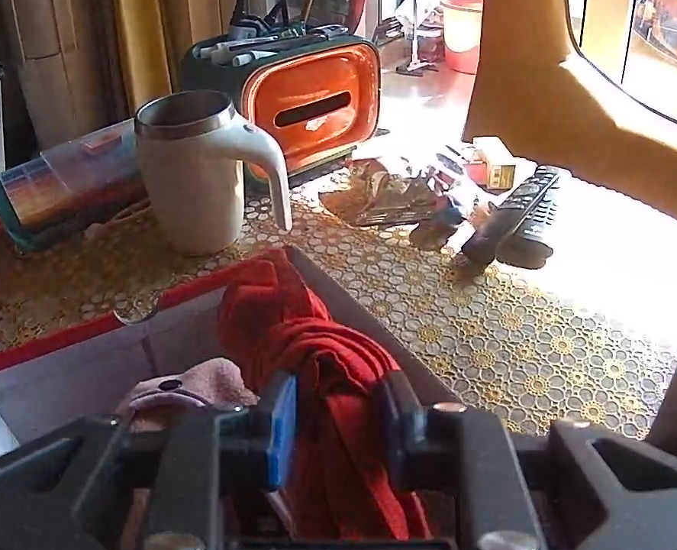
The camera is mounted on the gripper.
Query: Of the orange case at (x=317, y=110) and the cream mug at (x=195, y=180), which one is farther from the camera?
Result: the orange case
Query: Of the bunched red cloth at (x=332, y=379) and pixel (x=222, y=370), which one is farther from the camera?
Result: pixel (x=222, y=370)
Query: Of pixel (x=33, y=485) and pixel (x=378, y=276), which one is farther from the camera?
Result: pixel (x=378, y=276)
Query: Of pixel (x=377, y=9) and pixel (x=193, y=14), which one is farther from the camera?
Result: pixel (x=377, y=9)
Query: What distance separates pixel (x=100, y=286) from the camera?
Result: 18.6 inches
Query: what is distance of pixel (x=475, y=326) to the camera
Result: 16.8 inches
